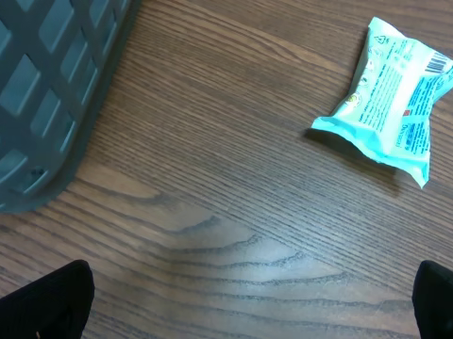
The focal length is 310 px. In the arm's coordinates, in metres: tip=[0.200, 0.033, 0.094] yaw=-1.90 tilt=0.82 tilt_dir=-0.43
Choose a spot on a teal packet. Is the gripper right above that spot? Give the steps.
Teal packet: at (405, 75)
Going straight down, the gripper lands at: (228, 280)
Error right in the picture ~ 0.126 m
Error up in the picture ~ 0.145 m
Picture right, in the arm's axes = (cos(yaw), sin(yaw)) = (cos(-1.90), sin(-1.90)) = (-0.323, -0.946)
Picture up, in the arm's axes = (-sin(yaw), cos(yaw)) = (0.946, -0.323)
Move = error right * picture right + error up * picture up = 0.126 * (-0.323, -0.946) + 0.145 * (0.946, -0.323) = (0.096, -0.166) m
Target = tip + move = (0.200, 0.033) + (0.096, -0.166) = (0.296, -0.133) m
Distance to move = sqrt(0.096**2 + (-0.166)**2) = 0.192 m
Lined up (within 0.02 m)? 0.192 >= 0.02, so no
